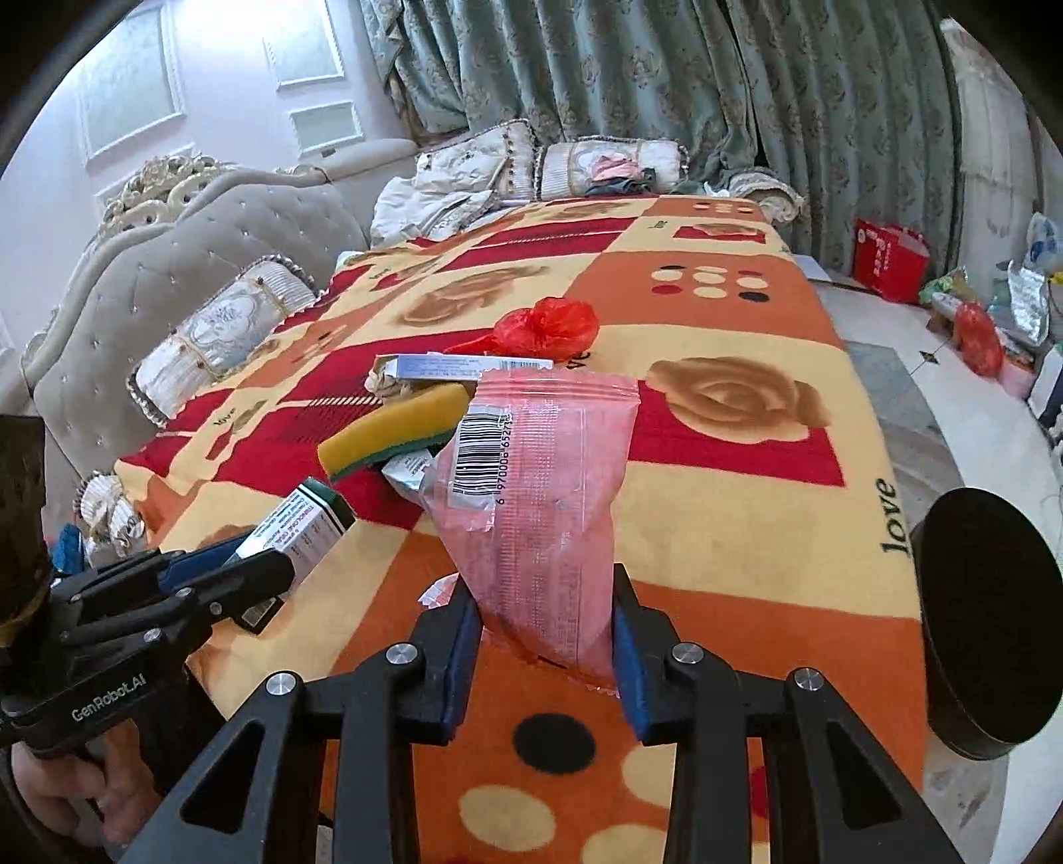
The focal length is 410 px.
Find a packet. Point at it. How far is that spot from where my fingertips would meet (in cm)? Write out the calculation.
Where the fingertips would meet: at (538, 585), depth ≈ 12.9 cm
Packet: at (525, 481), depth ≈ 9.8 cm
Ahead = object depth - fingertip depth = 9.8 - 12.9 = -3.1 cm
Right of the fingertips ≈ -0.3 cm
Down from the fingertips ≈ -3.4 cm
Straight-line distance = sqrt(ahead^2 + right^2 + down^2) = sqrt((-3.1)^2 + (-0.3)^2 + (-3.4)^2) = 4.6 cm
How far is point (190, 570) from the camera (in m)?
0.13
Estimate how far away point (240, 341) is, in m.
0.84
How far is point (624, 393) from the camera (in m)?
0.11
